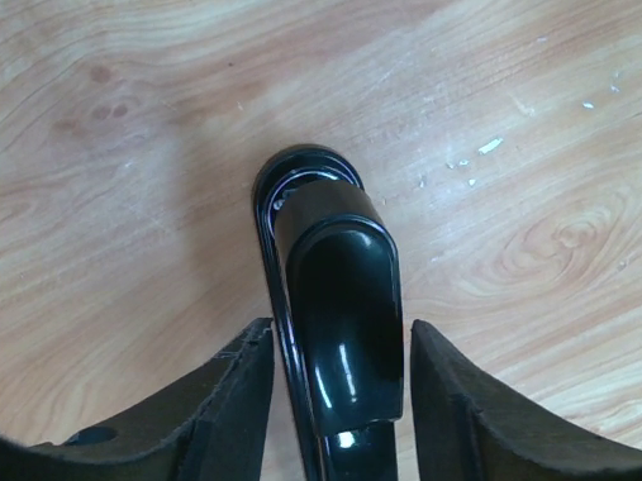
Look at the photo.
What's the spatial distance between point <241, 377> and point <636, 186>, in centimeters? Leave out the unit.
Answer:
17.2
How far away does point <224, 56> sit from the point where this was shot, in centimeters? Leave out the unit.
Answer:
16.7
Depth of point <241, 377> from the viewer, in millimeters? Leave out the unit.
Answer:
101
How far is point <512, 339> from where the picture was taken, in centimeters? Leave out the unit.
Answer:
21.0
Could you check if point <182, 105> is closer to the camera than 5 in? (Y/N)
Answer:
N
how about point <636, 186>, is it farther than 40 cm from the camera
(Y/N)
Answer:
N
